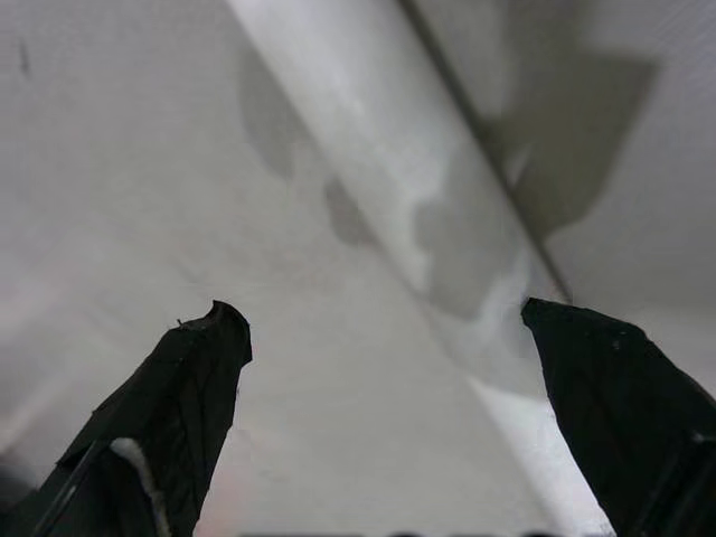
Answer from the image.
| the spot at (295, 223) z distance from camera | 16.5 cm |
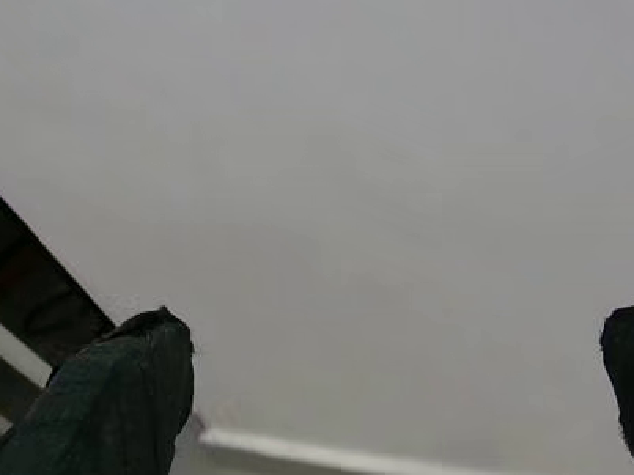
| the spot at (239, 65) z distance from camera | 55.2 cm |
